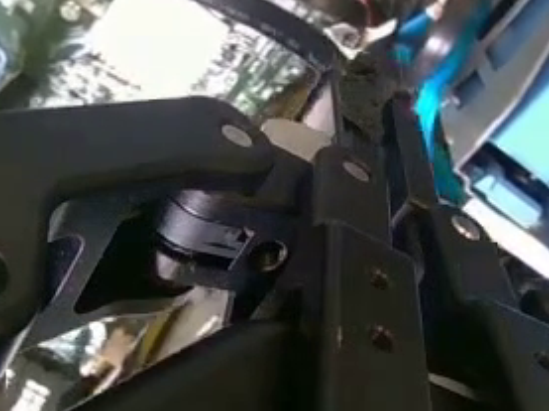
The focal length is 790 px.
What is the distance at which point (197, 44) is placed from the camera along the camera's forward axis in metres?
0.324

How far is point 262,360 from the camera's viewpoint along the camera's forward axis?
0.084 m

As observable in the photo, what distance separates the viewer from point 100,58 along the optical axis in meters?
0.332

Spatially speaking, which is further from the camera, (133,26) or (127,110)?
(133,26)

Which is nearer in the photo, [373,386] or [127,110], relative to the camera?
[373,386]

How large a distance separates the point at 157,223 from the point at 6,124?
2.4 cm

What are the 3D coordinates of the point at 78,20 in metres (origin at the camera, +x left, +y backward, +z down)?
(0.081, -0.329, -0.077)

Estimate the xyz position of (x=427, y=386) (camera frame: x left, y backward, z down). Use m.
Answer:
(-0.016, -0.080, 0.018)

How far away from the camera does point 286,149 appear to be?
0.121 meters

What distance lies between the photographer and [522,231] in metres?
0.206

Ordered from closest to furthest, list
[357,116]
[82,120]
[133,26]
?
1. [82,120]
2. [357,116]
3. [133,26]

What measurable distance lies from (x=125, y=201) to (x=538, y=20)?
153 millimetres

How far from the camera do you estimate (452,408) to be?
3.45 inches

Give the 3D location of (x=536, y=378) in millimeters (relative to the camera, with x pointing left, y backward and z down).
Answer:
(-29, -86, 19)

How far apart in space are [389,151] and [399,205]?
15mm

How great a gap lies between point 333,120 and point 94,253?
5.3 centimetres

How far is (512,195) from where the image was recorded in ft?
0.645

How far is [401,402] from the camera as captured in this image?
3.00 inches

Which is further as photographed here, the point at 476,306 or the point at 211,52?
the point at 211,52

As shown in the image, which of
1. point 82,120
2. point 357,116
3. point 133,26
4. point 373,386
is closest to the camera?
point 373,386

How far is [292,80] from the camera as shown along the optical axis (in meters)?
0.332

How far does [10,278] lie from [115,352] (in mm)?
344

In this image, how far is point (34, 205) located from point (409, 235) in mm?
62
